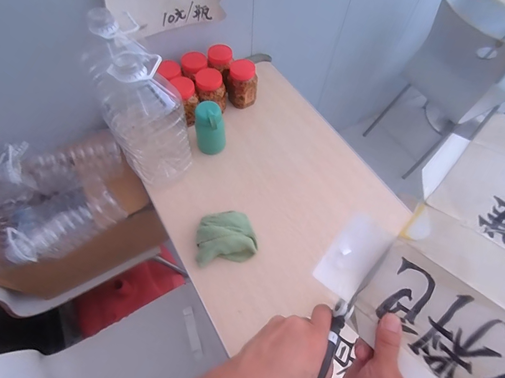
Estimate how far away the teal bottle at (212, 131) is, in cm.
80.0
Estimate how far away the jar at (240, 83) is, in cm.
91.2
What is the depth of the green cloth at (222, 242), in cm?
70.0
